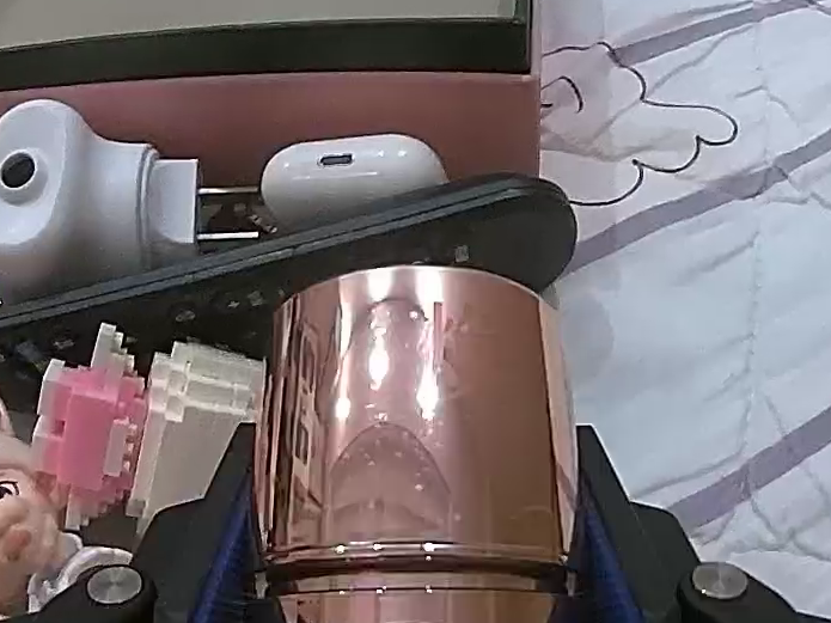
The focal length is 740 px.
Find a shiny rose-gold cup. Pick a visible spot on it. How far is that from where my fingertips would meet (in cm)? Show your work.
Where the fingertips would meet: pixel (417, 464), depth ≈ 12.9 cm
Shiny rose-gold cup: pixel (414, 464), depth ≈ 8.8 cm
Ahead = object depth - fingertip depth = 8.8 - 12.9 = -4.1 cm
Right of the fingertips ≈ -0.1 cm
Down from the fingertips ≈ -1.2 cm
Distance = sqrt(ahead^2 + right^2 + down^2) = sqrt((-4.1)^2 + (-0.1)^2 + (-1.2)^2) = 4.3 cm
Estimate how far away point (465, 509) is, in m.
0.085
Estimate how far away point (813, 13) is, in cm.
22.7
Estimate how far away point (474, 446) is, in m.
0.090
